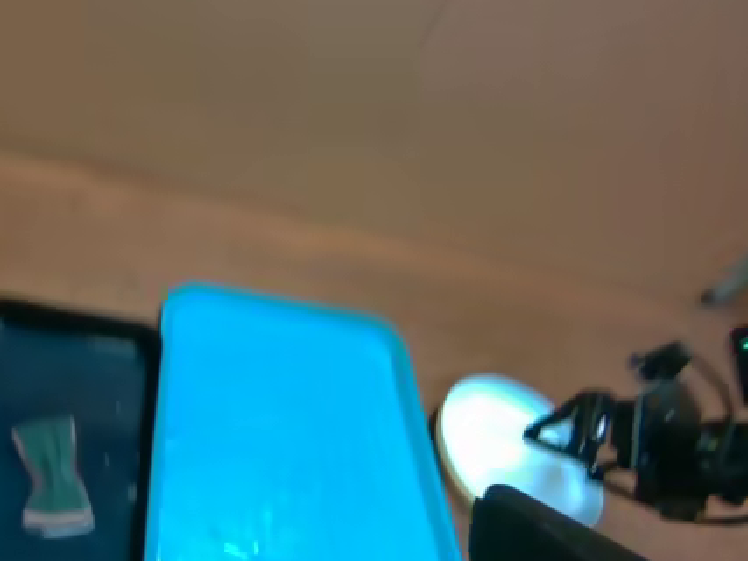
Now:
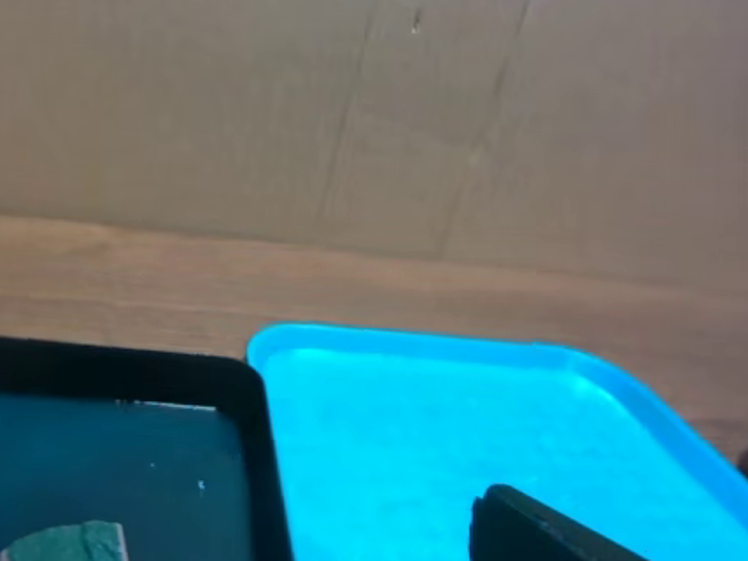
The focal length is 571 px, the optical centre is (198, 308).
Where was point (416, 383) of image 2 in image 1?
[268, 337]
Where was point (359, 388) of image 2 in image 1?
[231, 338]
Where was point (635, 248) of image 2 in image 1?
[476, 237]
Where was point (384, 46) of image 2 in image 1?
[310, 74]
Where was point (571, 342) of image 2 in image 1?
[389, 313]
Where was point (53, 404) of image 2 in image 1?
[39, 336]
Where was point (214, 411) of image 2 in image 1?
[135, 348]
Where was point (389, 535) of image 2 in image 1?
[216, 434]
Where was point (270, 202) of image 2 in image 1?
[210, 168]
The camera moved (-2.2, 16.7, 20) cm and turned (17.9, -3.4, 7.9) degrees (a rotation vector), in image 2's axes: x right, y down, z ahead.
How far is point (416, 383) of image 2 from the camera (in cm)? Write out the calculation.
In image 1: (268, 337)
Lens distortion: small
Without the rotation = (268, 337) rotated by (-17.9, 3.4, -7.9) degrees = (325, 512)
Shift in y = 512 − 383 = 129 px
Pixels from centre = 512 − 308 = 204 px
Depth = (focal length × move down − pixels from centre × move ahead) / shift = (571 × 16.7 − 204 × 20) / 129 = (9535.7 − 4080) / 129 = 5455.7 / 129 = 42.3 cm
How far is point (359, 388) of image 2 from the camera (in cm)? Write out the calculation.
In image 1: (231, 338)
Lens distortion: small
Without the rotation = (231, 338) rotated by (-17.9, 3.4, -7.9) degrees = (286, 518)
Shift in y = 518 − 388 = 130 px
Pixels from centre = 518 − 308 = 210 px
Depth = (focal length × move down − pixels from centre × move ahead) / shift = (571 × 16.7 − 210 × 20) / 130 = (9535.7 − 4200) / 130 = 5335.7 / 130 = 41.0 cm
